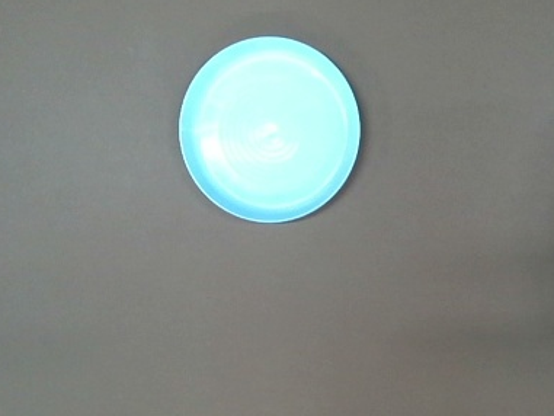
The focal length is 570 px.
Check whether the camera can see a blue plate. Write 1 for yes and 0 for no.
1

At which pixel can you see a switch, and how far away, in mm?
Can't see any switch.

